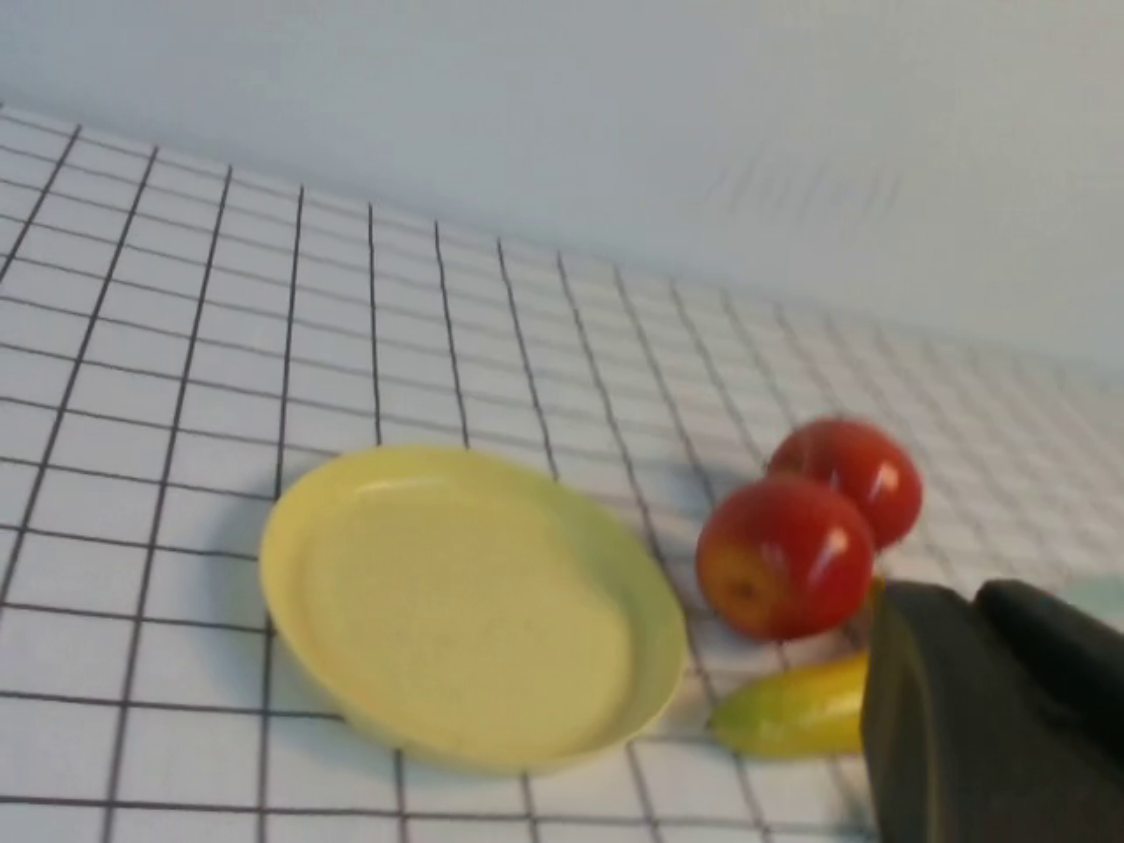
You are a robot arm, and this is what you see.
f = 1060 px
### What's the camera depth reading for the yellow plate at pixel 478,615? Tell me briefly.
It's roughly 17.3 inches from the lens.

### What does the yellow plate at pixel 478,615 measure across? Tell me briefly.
6.9 inches or so.

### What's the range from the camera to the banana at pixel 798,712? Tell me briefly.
16.2 inches or so.

